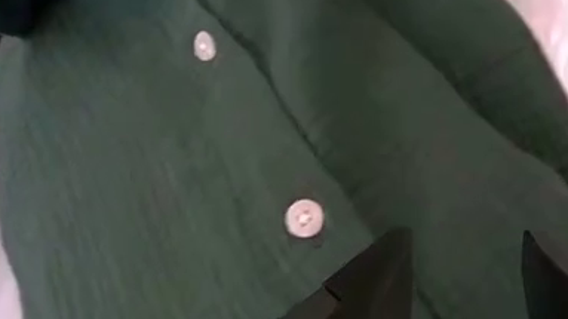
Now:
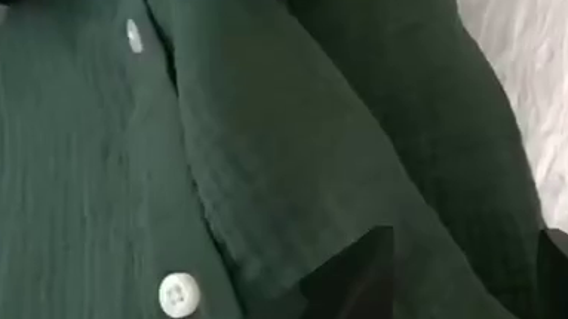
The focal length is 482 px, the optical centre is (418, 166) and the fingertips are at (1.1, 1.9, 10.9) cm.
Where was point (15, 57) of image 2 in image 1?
[53, 86]
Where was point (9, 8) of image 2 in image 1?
[31, 42]
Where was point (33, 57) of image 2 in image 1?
[75, 83]
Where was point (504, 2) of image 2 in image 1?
out of view
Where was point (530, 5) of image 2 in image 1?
out of view
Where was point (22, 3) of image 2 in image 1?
[45, 36]
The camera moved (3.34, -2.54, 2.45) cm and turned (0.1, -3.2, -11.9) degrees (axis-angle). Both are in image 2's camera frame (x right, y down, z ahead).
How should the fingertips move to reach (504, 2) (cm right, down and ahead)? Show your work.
In image 1: out of view, so can't triangulate
Depth by eye ≈ 20.2 cm
Right of the camera = (x − centre x) × depth / focal length = (504 − 418) × 20.2 / 482 = 3.6 cm
Down from the camera = (y − centre y) × depth / focal length = (2 − 166) × 20.2 / 482 = -6.9 cm
Offset = (right, down, depth) − fingertips = (3.6, -6.9, 20.2) − (1.1, 1.9, 10.9) = (2.5, -8.8, 9.3) cm
Between the fingers? no
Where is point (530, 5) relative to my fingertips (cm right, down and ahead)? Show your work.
In image 1: out of view, so can't triangulate
Depth by eye ≈ 19.8 cm
Right of the camera = (x − centre x) × depth / focal length = (530 − 418) × 19.8 / 482 = 4.6 cm
Down from the camera = (y − centre y) × depth / focal length = (5 − 166) × 19.8 / 482 = -6.6 cm
Offset = (right, down, depth) − fingertips = (4.6, -6.6, 19.8) − (1.1, 1.9, 10.9) = (3.5, -8.5, 8.9) cm
Between the fingers? no
